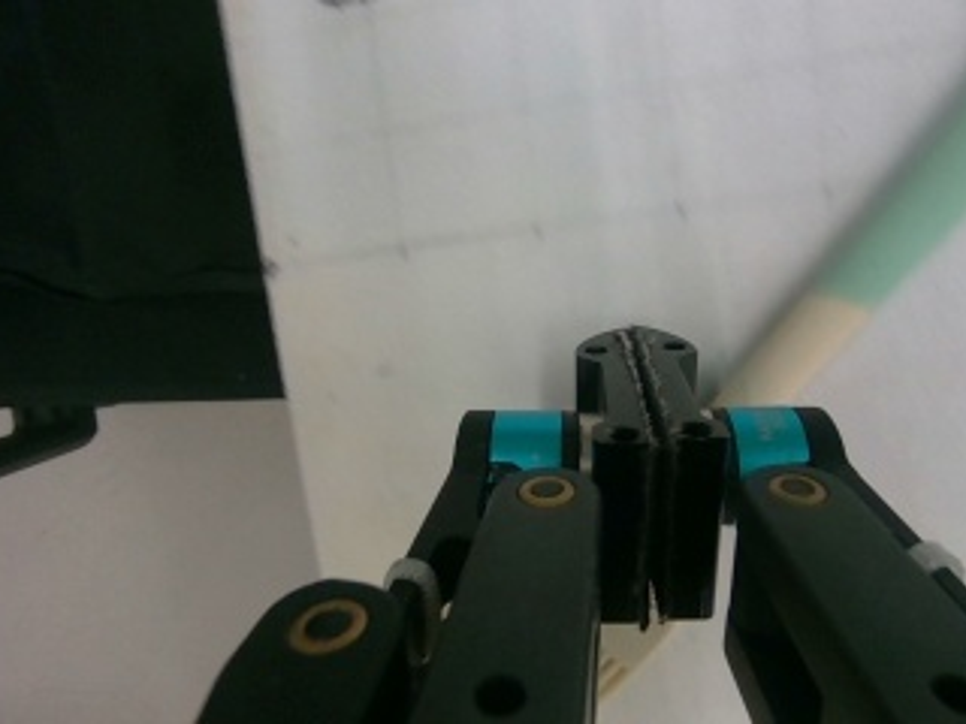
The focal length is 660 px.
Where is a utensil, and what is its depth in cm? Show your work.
Location: (949, 194)
Edge pixels: (902, 157), (962, 216)
Span in the image = sqrt((962 - 902)^2 + (216 - 157)^2) = 84 px
True span ≈ 1.3 cm
Depth = focal length * true span / span in the image = 660 * 1.3 / 84 = 10.2 cm
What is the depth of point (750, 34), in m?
0.11
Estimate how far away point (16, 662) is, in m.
0.82
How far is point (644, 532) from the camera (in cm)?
7.4
